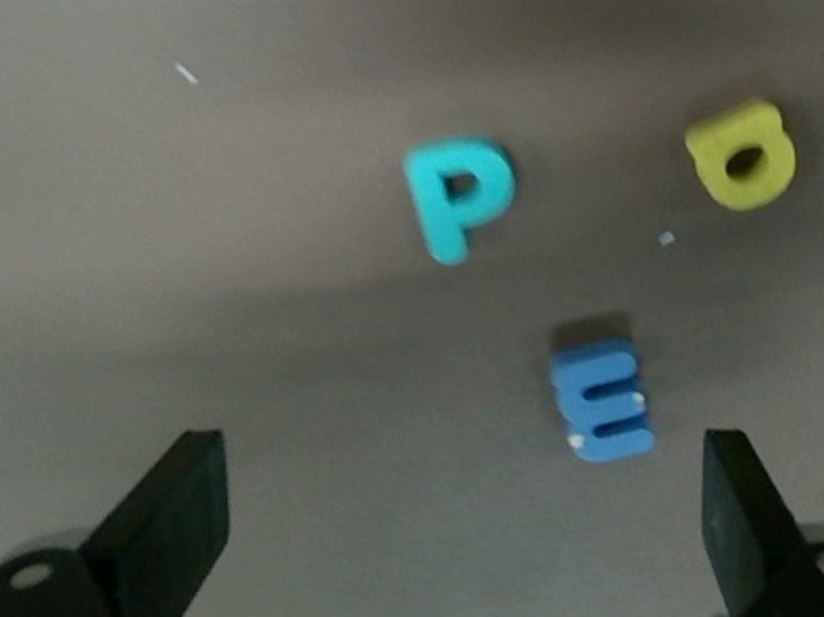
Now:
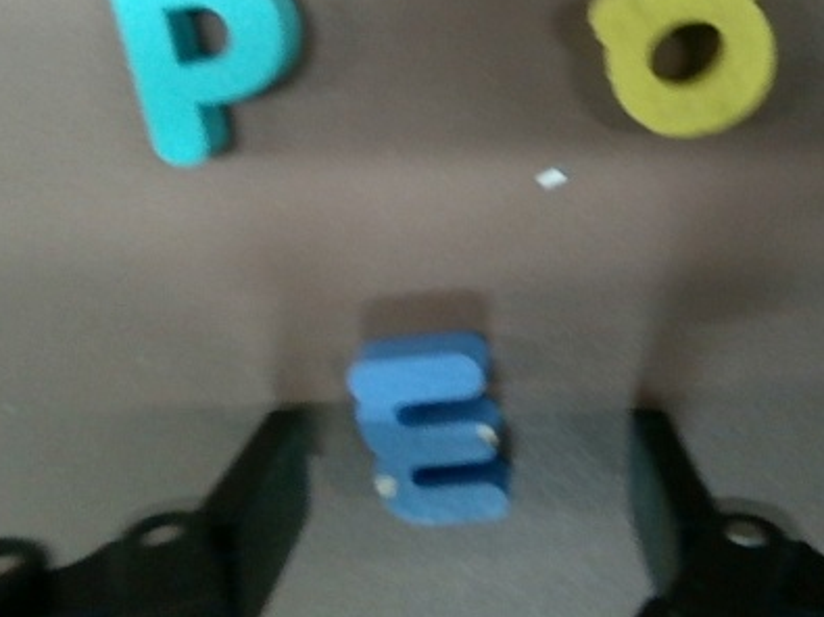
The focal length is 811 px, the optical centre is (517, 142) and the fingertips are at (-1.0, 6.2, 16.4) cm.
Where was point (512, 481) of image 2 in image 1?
[652, 425]
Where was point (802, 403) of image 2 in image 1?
out of view
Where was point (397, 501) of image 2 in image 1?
[583, 449]
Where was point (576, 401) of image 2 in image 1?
[689, 368]
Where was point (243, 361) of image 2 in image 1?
[483, 373]
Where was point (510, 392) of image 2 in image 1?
[648, 368]
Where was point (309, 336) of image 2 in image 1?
[525, 351]
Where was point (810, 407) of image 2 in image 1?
out of view
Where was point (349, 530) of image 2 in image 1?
[551, 473]
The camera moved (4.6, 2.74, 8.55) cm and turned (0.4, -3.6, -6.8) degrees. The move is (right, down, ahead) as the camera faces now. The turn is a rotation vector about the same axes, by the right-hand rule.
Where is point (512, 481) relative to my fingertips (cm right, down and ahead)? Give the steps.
In image 1: (652, 425)
Lens distortion: small
With the camera's turn undone = (652, 425) rotated by (-0.4, 3.6, 6.8) degrees = (670, 452)
Shift in x = 670 - 512 = 158 px
Pixels from centre = 670 - 517 = 153 px
Depth = (focal length * move right - pixels from centre * move ahead) / shift = (811 * 4.6 - 153 * 8.55) / 158 = (3730.6 - 1308.15) / 158 = 2422.45 / 158 = 15.3 cm
Right of the camera = (x - centre x) * depth / focal length = (512 - 517) * 15.3 / 811 = -0.1 cm
Down from the camera = (y - centre y) * depth / focal length = (481 - 142) * 15.3 / 811 = 6.4 cm
Offset = (right, down, depth) - fingertips = (-0.1, 6.4, 15.3) - (-1.0, 6.2, 16.4) = (0.9, 0.2, -1.1) cm
Between the fingers? yes
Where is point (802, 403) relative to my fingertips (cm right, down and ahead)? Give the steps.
In image 1: out of view, so can't triangulate
Estimated depth: about 14.5 cm
Right of the camera = (x - centre x) * depth / focal length = (802 - 517) * 14.5 / 811 = 5.1 cm
Down from the camera = (y - centre y) * depth / focal length = (403 - 142) * 14.5 / 811 = 4.7 cm
Offset = (right, down, depth) - fingertips = (5.1, 4.7, 14.5) - (-1.0, 6.2, 16.4) = (6.1, -1.5, -1.9) cm
Between the fingers? no
